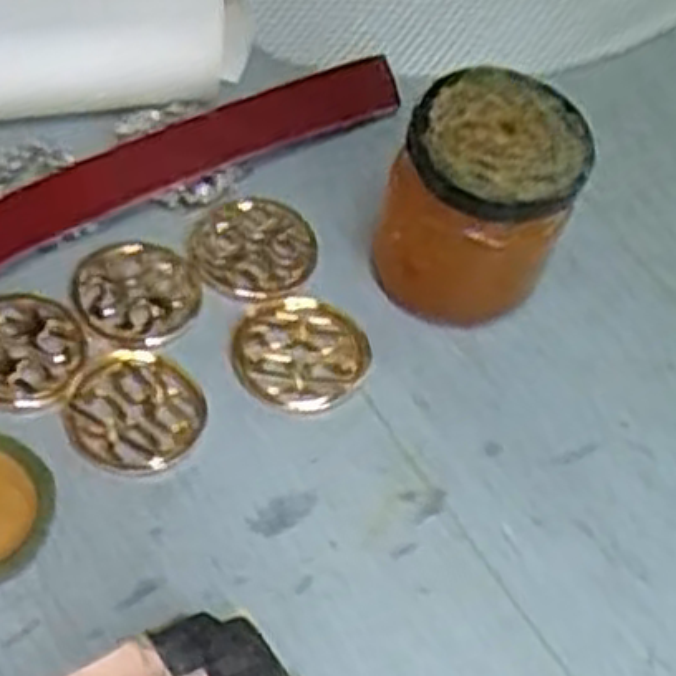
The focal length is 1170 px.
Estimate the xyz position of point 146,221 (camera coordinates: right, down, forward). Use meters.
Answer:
(-0.071, -0.042, 0.433)

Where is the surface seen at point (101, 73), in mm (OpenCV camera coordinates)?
(-92, -102, 462)

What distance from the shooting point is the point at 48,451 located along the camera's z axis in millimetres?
374

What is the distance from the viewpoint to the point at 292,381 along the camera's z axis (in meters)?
0.404

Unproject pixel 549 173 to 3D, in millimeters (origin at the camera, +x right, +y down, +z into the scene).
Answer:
(64, -50, 385)

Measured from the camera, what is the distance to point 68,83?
1.507 feet

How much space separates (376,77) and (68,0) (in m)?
0.125

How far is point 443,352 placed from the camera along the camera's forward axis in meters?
0.421

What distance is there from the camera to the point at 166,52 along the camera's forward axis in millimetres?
466

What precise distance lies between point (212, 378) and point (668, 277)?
0.174 m

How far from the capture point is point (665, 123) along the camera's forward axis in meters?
0.503

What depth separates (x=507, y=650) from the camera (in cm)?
35.8

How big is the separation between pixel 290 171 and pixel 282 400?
10.2 centimetres

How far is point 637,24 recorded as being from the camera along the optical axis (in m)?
0.529

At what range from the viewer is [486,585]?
1.211ft

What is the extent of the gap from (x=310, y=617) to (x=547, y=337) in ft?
0.461

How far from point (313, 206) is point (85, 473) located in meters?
0.143
